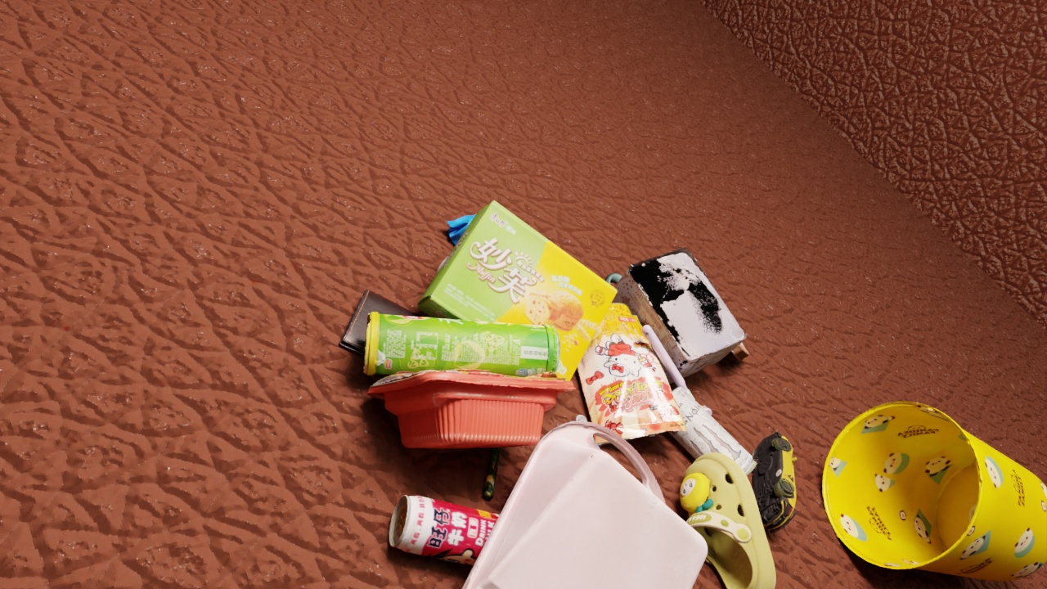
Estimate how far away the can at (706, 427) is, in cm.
103.4
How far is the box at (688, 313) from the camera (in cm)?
118.2
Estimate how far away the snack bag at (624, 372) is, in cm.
103.0
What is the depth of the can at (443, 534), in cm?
74.0
